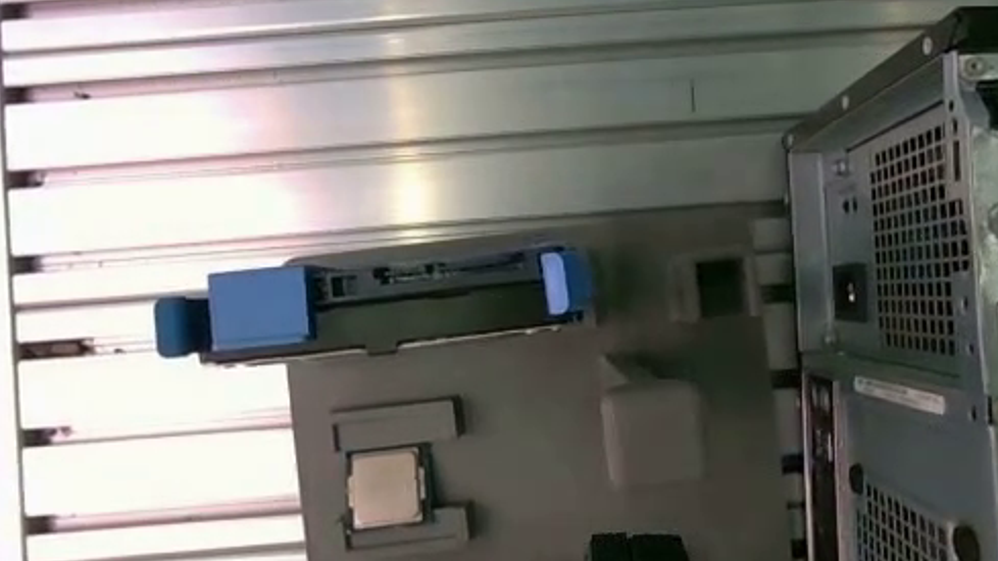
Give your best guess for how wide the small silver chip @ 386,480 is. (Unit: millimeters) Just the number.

34

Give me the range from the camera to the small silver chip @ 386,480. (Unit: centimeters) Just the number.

35.6

